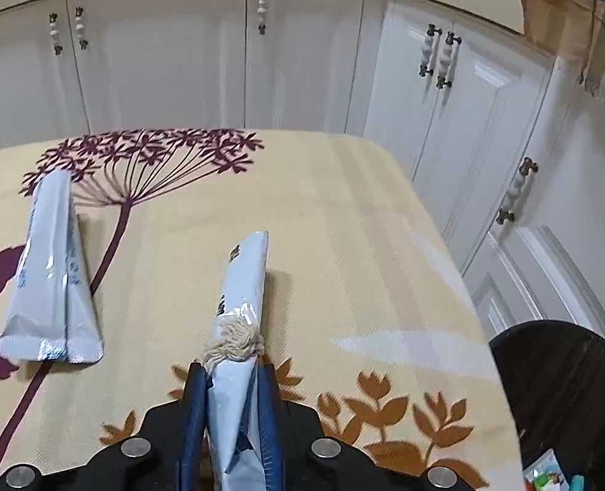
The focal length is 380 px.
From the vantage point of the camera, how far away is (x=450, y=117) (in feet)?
2.199

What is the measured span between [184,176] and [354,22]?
2.823 feet

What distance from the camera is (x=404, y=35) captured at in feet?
2.527

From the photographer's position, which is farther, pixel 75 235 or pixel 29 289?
pixel 75 235

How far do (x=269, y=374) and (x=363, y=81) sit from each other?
102.0 cm

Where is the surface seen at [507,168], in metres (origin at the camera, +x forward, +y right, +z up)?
(0.533, 0.332, 0.127)

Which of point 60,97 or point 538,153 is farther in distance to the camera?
point 60,97

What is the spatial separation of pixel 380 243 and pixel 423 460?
0.361ft

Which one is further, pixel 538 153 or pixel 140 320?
pixel 538 153

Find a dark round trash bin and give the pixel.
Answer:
(593, 451)

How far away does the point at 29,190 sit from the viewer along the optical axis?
7.92 inches

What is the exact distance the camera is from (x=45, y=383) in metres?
0.114

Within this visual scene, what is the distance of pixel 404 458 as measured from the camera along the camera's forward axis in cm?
11.4

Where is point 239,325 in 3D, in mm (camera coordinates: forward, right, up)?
(123, -21, -27)

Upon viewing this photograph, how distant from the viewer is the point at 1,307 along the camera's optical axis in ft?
0.443

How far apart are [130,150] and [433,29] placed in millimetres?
660

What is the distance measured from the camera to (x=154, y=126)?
0.948m

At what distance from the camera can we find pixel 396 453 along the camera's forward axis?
0.116 meters
